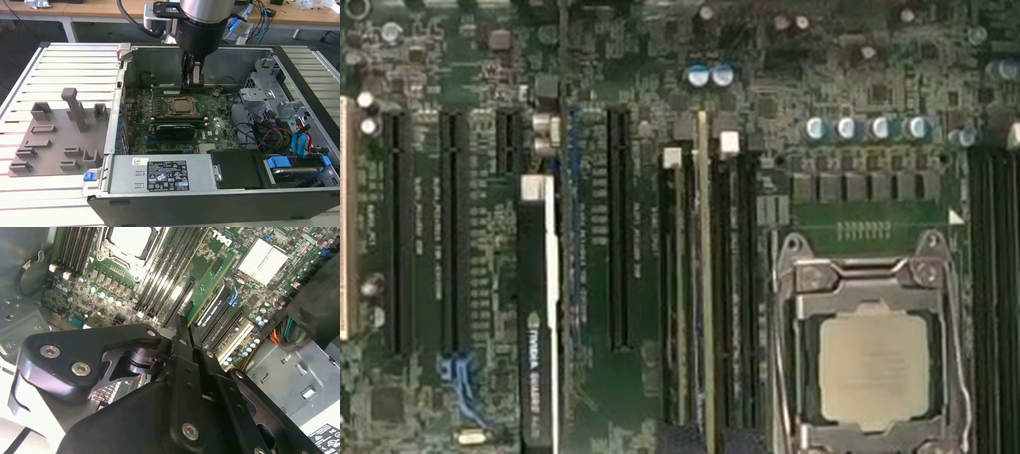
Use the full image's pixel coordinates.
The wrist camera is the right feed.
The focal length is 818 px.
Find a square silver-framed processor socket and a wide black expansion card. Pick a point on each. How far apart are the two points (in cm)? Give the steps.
Square silver-framed processor socket: at (876, 362), depth: about 30.9 cm
Wide black expansion card: at (536, 323), depth: about 23.6 cm
Gap in the image plane: about 12.3 cm
Depth gap = 30.9 - 23.6 = 7.3 cm
Straight-line distance = sqrt(gap in the image plane^2 + depth gap^2) = sqrt(12.3^2 + 7.3^2) = 14.3 cm
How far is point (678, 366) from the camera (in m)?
0.31
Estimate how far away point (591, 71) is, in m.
0.31
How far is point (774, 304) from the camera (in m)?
0.31
